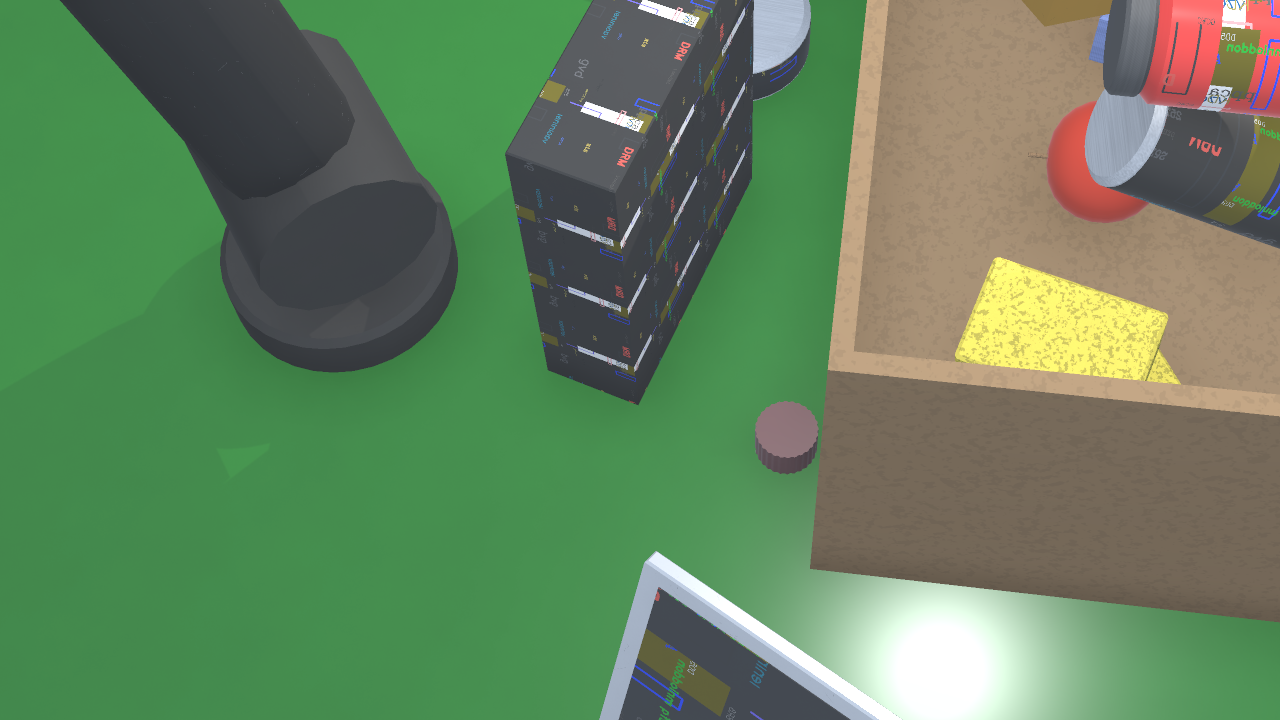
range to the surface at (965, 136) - 1.06 m
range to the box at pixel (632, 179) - 0.83 m
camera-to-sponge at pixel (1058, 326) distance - 0.93 m
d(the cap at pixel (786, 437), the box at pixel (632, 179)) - 0.19 m
